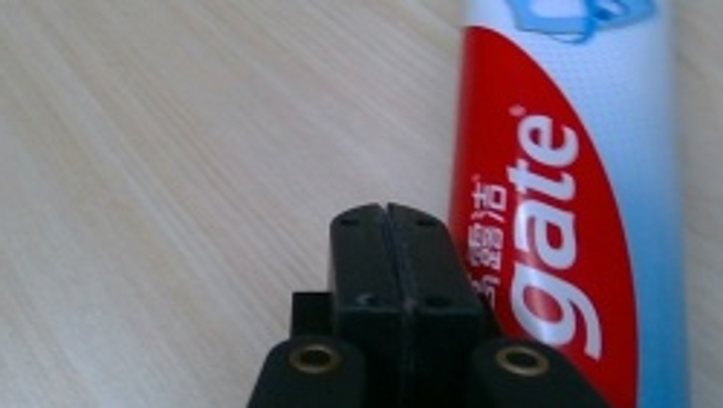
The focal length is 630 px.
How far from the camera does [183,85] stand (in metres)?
0.167

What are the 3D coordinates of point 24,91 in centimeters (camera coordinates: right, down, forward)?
(-9.6, -3.2, 17.3)

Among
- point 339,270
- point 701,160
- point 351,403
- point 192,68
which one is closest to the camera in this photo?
point 351,403

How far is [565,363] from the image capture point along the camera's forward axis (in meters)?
0.071

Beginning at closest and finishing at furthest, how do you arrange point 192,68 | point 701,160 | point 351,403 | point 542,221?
point 351,403 < point 542,221 < point 701,160 < point 192,68

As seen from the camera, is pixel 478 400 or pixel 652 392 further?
pixel 652 392

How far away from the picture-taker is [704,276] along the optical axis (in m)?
0.128

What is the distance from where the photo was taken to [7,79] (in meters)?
0.176

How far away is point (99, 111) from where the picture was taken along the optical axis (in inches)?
6.54

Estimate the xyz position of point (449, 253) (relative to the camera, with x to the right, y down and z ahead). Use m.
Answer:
(0.012, 0.007, 0.089)

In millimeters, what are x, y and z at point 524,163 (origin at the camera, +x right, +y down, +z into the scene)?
(31, -8, 123)

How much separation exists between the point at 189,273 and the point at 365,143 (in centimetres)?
5.1

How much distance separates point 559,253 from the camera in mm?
114

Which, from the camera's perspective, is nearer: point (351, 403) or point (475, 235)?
point (351, 403)

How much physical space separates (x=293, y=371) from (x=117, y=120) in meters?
0.119

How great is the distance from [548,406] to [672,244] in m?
0.072

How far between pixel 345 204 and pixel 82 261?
0.209 feet

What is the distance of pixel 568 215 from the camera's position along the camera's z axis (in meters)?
0.118

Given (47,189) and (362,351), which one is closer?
(362,351)

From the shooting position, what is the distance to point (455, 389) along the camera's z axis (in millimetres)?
77

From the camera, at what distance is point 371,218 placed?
10.4cm

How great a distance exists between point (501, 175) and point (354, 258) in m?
0.046

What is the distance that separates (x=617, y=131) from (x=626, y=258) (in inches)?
1.01
